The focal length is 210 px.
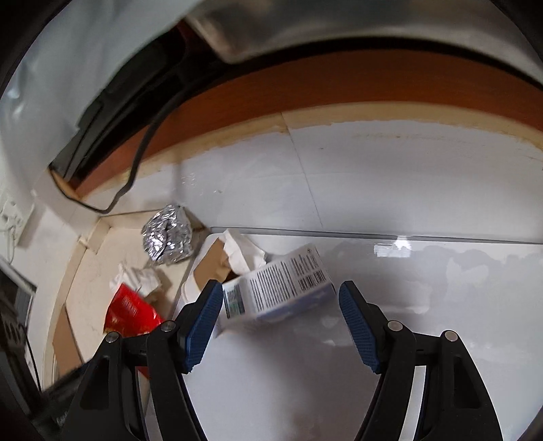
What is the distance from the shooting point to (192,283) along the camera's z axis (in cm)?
21.3

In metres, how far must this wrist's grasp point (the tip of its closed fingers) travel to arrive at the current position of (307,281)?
0.04

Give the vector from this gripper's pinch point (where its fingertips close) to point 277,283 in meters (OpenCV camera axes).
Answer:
(-0.003, 0.008, 0.045)

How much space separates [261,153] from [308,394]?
0.21 meters

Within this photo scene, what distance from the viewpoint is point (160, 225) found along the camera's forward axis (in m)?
0.25

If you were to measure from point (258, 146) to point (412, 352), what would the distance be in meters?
0.17

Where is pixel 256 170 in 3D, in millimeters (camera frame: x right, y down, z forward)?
(-20, -55, 183)

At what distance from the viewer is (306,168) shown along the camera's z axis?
0.17m

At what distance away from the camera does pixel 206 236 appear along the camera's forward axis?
11.32 inches

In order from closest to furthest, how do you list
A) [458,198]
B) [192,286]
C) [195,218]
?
[458,198]
[192,286]
[195,218]

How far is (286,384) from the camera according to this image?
15.2 cm

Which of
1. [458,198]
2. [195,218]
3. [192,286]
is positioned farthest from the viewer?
[195,218]

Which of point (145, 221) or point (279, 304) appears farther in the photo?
point (145, 221)

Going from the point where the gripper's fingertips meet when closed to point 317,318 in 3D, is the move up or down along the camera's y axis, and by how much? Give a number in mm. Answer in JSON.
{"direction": "down", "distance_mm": 43}

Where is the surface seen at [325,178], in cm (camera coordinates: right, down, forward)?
(4.0, -4.5, 17.3)

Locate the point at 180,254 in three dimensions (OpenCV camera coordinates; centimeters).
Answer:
(-13.2, 3.1, 25.6)

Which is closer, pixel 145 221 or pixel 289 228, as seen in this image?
pixel 289 228

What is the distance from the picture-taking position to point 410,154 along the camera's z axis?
0.13 m

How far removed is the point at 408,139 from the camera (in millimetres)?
119

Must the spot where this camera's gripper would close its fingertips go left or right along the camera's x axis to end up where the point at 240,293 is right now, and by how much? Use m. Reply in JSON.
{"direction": "left", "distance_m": 0.036}

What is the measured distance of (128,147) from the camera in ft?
0.59

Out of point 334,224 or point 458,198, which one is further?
point 334,224

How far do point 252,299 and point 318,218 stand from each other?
10.5 centimetres

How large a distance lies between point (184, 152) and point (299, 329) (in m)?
0.20

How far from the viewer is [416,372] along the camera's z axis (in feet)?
0.38

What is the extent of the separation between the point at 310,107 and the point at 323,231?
0.461 ft

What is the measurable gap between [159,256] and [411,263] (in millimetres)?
298
